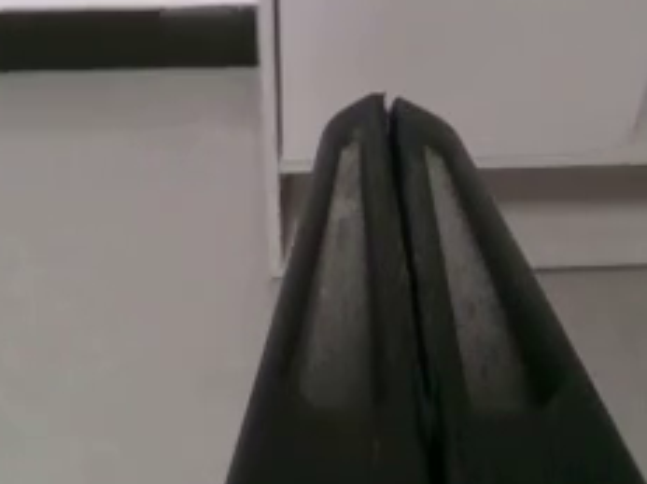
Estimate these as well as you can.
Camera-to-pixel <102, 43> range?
758 mm.

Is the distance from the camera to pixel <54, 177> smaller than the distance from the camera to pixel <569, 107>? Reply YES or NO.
NO

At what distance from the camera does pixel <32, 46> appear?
That's 755 mm.

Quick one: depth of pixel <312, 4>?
It's roughly 471 mm from the lens.

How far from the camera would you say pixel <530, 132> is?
Somewhere near 563 mm.

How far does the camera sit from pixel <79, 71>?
Pixel <79, 71> sits about 777 mm away.

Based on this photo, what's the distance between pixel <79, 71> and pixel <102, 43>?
My estimate is 37 mm.

